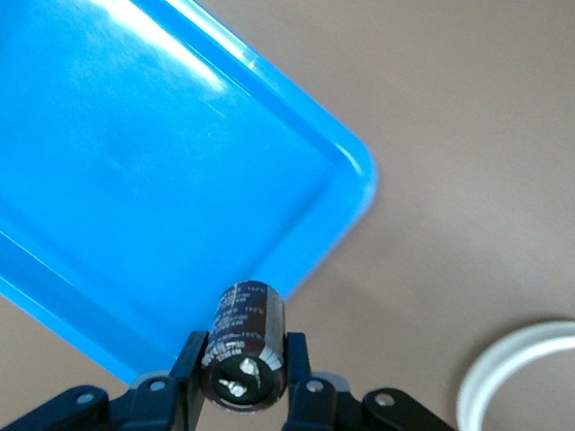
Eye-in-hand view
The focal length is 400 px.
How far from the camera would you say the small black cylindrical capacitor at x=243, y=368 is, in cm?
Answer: 13.6
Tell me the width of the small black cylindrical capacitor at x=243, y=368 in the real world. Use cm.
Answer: 2.6
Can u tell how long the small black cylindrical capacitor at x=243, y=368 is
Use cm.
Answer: 5.3
